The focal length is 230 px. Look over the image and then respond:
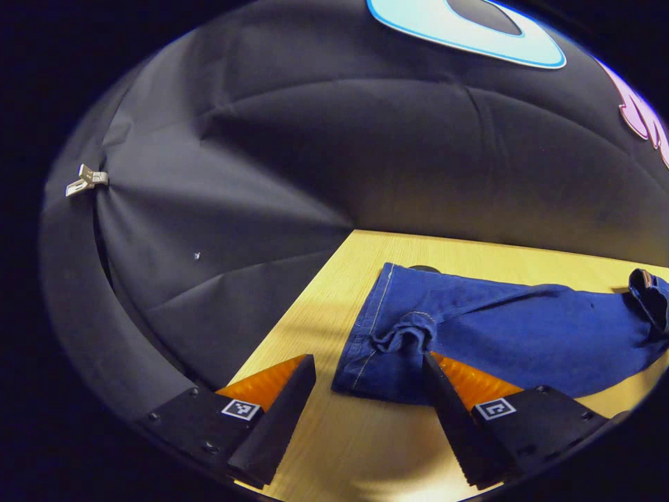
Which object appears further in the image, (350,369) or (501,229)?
(501,229)

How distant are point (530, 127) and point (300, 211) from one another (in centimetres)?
40.4

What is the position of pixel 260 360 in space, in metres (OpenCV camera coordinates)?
(-0.081, 0.125, 0.196)

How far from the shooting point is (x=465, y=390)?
7.9 cm

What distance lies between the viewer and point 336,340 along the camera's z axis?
8.27 inches

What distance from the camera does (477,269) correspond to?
276mm

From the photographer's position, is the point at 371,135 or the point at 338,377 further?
the point at 371,135

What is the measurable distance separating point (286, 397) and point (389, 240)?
329 millimetres

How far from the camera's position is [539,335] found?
13.3cm

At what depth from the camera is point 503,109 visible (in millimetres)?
164

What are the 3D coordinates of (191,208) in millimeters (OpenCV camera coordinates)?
(-276, -92, 357)

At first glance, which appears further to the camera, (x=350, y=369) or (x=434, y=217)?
(x=434, y=217)

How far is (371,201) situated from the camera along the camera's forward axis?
358 mm

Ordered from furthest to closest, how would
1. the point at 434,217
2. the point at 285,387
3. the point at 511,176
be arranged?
the point at 434,217, the point at 511,176, the point at 285,387

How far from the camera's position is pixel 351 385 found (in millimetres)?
154

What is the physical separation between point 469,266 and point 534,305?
0.13 metres

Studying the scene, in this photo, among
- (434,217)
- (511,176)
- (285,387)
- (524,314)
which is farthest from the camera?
(434,217)

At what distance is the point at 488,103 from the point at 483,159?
0.311ft

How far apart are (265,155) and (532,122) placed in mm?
414

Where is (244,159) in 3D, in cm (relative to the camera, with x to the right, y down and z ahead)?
(-16.5, -18.1, 34.4)

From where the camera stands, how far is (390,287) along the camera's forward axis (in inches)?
9.98

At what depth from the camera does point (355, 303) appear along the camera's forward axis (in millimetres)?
257

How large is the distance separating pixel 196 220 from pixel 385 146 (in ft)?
1.20
